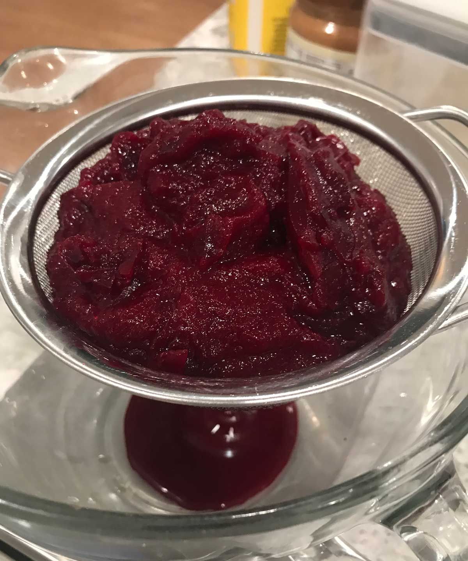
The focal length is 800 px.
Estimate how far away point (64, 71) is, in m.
0.393
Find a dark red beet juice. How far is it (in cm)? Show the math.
Position in the image: (208, 450)
Edge pixels: (127, 448), (291, 453)
Apparent size = sqrt((291 - 127)^2 + (453 - 448)^2) = 164 px
Physical size ≈ 6.7 cm
Depth = focal length * physical size / apparent size = 800 * 6.7 / 164 = 32.7 cm
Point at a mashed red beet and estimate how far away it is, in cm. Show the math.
Position in the image: (227, 248)
Edge pixels: (55, 242), (409, 256)
Apparent size = sqrt((409 - 55)^2 + (256 - 242)^2) = 354 px
Physical size ≈ 12.0 cm
Depth = focal length * physical size / apparent size = 800 * 12.0 / 354 = 27.1 cm
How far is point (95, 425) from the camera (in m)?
0.334
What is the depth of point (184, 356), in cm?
26.0
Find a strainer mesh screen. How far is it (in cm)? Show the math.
Position in the image: (369, 171)
Edge pixels: (43, 204), (425, 196)
Apparent size = sqrt((425 - 43)^2 + (204 - 196)^2) = 382 px
Physical size ≈ 15.4 cm
Depth = focal length * physical size / apparent size = 800 * 15.4 / 382 = 32.3 cm
